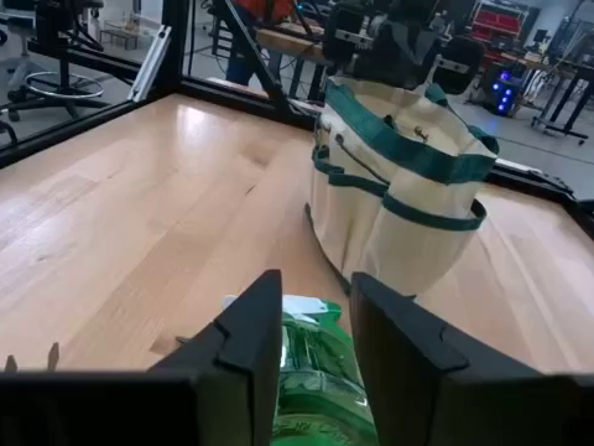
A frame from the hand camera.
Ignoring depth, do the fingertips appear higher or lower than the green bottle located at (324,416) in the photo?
The fingertips are higher in the photo.
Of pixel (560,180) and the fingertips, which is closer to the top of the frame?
Pixel (560,180) is closer to the top edge than the fingertips.
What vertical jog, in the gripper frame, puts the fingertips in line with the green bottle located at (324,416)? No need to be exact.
For the arm to point straight at the green bottle located at (324,416), its up/down shift in the gripper frame is 10 centimeters down.
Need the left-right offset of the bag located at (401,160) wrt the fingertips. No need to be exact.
Close to 7 centimeters right.
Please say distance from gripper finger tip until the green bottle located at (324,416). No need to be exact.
The fingertips are 11 centimeters from the green bottle located at (324,416).
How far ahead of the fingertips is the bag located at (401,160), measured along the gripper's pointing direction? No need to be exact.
Around 17 centimeters to go.
